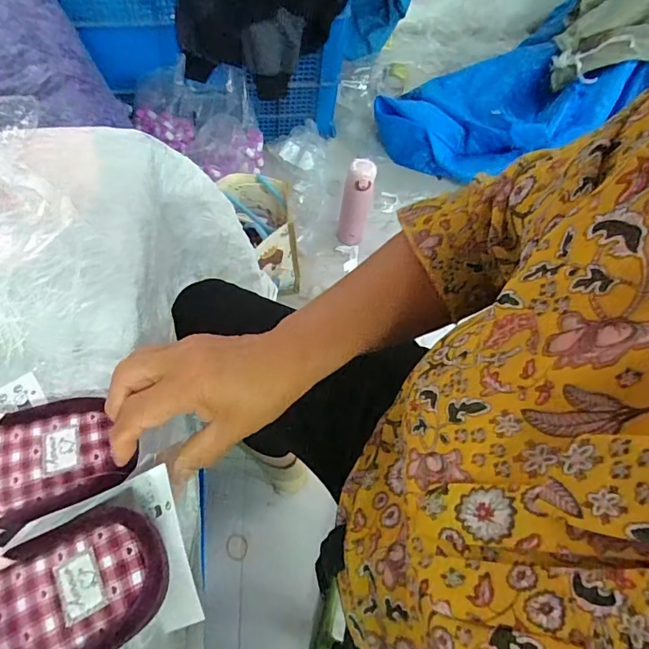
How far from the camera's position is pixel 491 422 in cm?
24.7

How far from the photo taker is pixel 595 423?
0.687 ft

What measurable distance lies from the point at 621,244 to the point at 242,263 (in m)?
0.602

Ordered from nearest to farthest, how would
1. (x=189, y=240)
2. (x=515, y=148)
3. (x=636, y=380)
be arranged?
(x=636, y=380)
(x=189, y=240)
(x=515, y=148)

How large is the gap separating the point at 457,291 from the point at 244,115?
97.0 centimetres

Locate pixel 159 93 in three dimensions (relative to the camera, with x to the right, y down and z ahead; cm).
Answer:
(-40.3, -56.3, 108.1)

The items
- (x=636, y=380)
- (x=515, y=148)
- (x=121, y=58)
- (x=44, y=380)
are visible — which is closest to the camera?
(x=636, y=380)

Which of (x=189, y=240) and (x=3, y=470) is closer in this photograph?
(x=3, y=470)

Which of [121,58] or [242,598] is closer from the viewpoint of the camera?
[242,598]

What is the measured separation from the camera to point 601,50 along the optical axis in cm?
126.8

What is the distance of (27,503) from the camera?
293mm

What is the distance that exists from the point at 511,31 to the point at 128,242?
5.870 ft

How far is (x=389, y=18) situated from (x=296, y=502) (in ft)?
4.269

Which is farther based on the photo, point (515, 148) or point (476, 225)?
point (515, 148)

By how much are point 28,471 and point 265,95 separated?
1086mm

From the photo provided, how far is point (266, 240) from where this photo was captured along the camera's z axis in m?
0.873

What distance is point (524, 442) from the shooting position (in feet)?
0.767

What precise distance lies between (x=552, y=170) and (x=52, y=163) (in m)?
0.457

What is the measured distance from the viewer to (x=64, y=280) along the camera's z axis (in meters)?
0.397

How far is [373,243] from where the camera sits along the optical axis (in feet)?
3.762

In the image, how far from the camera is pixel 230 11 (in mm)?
918

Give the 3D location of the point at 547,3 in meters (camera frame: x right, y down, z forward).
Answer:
(0.731, -1.080, 1.656)

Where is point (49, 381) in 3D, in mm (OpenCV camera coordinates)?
(-229, 47, 366)
